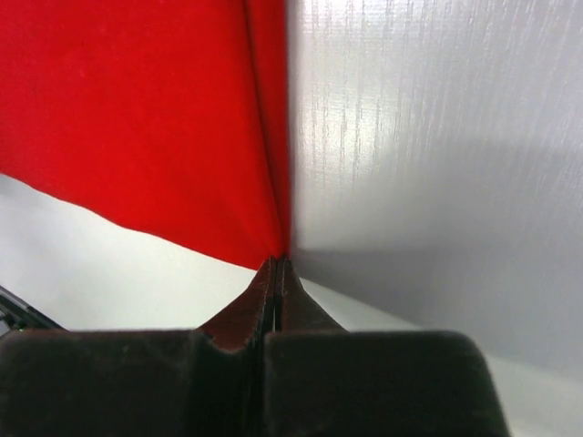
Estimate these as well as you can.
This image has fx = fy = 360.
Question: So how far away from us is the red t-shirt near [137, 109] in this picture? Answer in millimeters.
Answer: 155 mm.

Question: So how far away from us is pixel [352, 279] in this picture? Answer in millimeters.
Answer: 149 mm.

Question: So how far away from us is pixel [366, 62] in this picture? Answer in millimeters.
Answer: 104 mm.

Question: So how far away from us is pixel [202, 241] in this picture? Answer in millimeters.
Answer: 183 mm.

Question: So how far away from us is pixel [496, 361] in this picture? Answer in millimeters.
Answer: 133 mm.

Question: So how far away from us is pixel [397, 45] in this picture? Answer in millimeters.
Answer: 97 mm.

